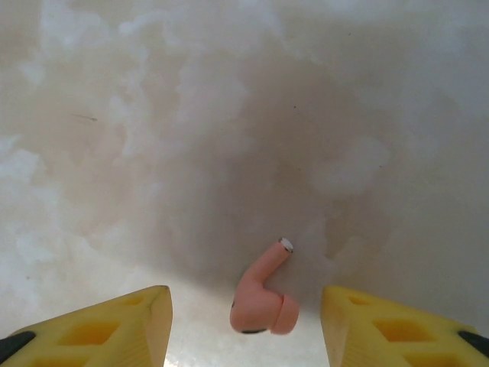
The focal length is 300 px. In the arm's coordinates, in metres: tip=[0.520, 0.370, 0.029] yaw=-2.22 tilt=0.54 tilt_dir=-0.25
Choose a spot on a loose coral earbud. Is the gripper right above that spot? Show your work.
Loose coral earbud: at (263, 297)
Spot straight below the gripper: (251, 293)
Offset right in the image ≈ 0.004 m
Offset up in the image ≈ -0.001 m
Image right, in the arm's axes = (cos(yaw), sin(yaw)) = (cos(-2.22), sin(-2.22)) = (-0.605, -0.797)
Image up, in the arm's axes = (-sin(yaw), cos(yaw)) = (0.797, -0.605)
Move = offset right × image right + offset up × image up = 0.004 × (-0.605, -0.797) + (-0.001) × (0.797, -0.605) = (-0.003, -0.003) m
New position = tip + move = (0.520, 0.370) + (-0.003, -0.003) = (0.517, 0.367) m
Length of the move = √((-0.003)² + (-0.003)²) = 0.004 m
Lined up (within 0.02 m)? 0.004 < 0.02, so yes
